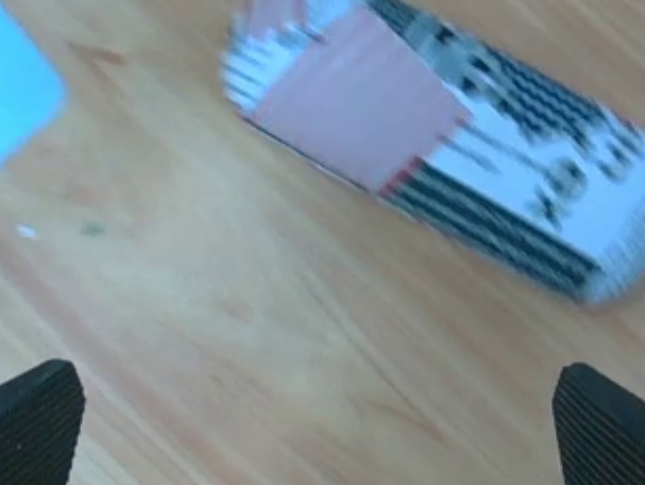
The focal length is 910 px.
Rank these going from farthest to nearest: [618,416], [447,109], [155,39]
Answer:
[155,39] → [447,109] → [618,416]

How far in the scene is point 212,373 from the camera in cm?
32.6

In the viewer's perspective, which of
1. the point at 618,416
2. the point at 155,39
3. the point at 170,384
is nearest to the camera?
the point at 618,416

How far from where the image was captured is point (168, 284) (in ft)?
1.093

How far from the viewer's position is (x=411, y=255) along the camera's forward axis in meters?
0.325

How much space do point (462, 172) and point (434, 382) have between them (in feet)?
0.250

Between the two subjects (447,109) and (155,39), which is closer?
(447,109)

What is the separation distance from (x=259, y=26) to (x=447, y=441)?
15.6cm

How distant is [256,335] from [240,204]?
0.048 m

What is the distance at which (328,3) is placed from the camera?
305 millimetres

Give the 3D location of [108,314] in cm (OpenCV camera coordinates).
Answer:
(-7.8, 2.6, 33.4)

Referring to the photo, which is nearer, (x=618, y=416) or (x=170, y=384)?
(x=618, y=416)

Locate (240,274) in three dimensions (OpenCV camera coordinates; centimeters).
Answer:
(-3.0, 1.2, 33.1)

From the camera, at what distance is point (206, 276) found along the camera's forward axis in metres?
0.332

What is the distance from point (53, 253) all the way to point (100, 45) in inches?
3.19

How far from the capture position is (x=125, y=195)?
340 millimetres

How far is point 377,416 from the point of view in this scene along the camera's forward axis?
0.318m

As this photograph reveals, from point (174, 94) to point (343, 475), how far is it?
15.3 cm

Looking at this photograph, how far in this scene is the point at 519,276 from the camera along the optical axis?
1.048ft

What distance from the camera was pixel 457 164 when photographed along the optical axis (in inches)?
11.46

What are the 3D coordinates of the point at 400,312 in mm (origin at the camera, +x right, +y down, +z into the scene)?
(28, 25, 322)

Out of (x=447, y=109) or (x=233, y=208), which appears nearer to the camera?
(x=447, y=109)

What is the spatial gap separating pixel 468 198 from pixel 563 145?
1.34 inches
